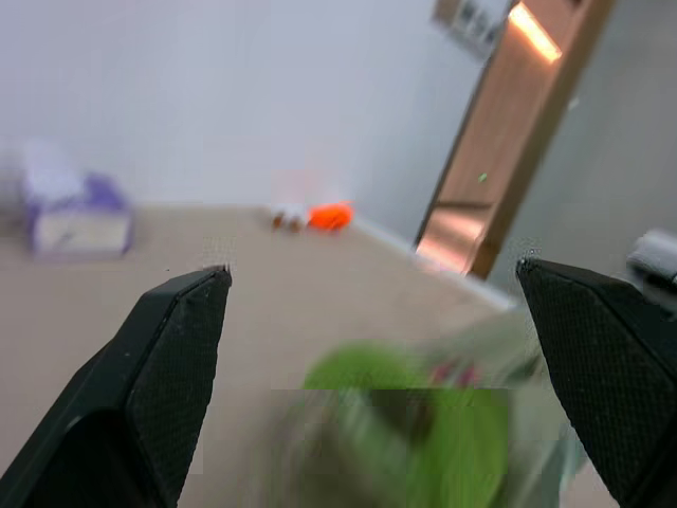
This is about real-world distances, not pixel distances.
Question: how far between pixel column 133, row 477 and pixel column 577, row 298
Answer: 0.083 meters

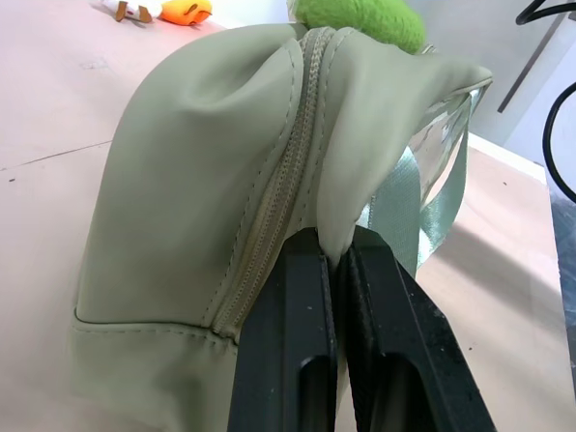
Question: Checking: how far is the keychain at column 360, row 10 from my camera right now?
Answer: 0.119 meters

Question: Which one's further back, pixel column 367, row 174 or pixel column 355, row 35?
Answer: Pixel column 355, row 35

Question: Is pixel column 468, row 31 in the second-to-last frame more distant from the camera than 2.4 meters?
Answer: No

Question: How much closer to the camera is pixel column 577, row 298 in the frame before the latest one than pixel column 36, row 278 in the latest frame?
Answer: 0.115 meters

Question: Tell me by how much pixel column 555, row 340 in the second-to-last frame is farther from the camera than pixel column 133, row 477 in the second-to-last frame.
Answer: 0.025 meters

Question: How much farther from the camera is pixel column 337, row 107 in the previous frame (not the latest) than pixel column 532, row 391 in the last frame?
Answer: 0.642 meters

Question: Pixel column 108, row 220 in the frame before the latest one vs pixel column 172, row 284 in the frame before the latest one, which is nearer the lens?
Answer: Pixel column 172, row 284 in the frame before the latest one

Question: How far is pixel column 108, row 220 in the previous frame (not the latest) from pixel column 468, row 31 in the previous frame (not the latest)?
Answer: 1.002 meters

